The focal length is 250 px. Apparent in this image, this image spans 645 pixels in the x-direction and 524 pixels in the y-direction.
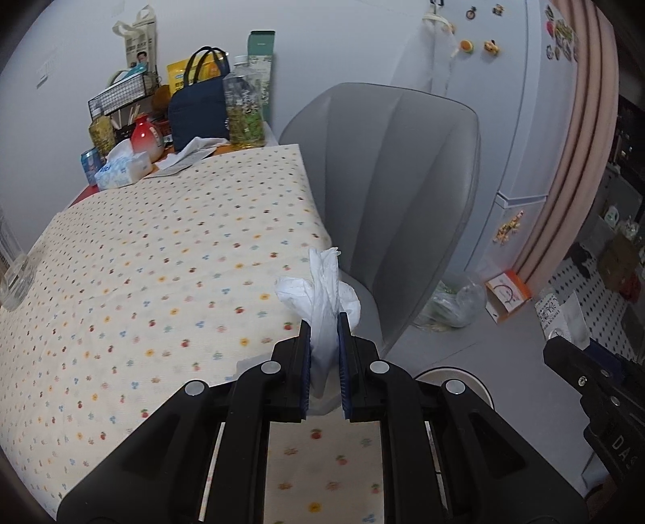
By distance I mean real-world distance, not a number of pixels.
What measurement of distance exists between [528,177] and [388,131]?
66.2 cm

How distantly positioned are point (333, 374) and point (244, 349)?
9.5cm

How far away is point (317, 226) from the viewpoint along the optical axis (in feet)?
1.00

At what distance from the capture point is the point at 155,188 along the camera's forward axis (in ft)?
1.29

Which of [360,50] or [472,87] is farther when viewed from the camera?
[360,50]

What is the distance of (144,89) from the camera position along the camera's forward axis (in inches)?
20.35

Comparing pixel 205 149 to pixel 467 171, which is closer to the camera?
pixel 467 171

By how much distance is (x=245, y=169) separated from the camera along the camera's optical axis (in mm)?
422

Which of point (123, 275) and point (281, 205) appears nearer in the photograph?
point (123, 275)

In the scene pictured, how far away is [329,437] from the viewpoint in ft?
0.42

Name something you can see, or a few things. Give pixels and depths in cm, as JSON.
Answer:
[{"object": "crumpled white tissue", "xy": [323, 282], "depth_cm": 11.2}, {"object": "table", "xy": [161, 262], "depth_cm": 24.4}, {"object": "tissue box", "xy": [123, 167], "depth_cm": 38.7}, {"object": "grey chair", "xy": [399, 194], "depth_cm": 45.6}, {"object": "blue bag", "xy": [198, 113], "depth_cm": 48.8}]

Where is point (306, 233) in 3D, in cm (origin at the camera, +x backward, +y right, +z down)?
(-28.3, -1.7, -2.8)

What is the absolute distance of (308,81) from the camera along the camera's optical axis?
2.565ft

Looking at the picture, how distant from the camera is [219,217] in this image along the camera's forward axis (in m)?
0.31

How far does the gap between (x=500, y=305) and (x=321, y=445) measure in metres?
1.20

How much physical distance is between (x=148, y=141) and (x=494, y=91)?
3.599 feet

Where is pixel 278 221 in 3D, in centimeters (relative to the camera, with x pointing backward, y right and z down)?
(-30.0, -5.4, -4.5)

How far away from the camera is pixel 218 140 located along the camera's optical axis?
1.788 feet
